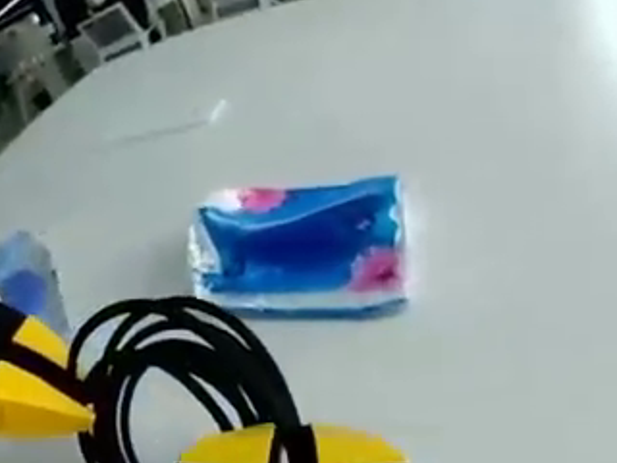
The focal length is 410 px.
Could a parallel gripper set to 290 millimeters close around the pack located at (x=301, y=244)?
yes
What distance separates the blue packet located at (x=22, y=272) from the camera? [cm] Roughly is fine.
approximately 35 centimeters
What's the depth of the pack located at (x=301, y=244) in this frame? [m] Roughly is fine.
approximately 0.25 meters
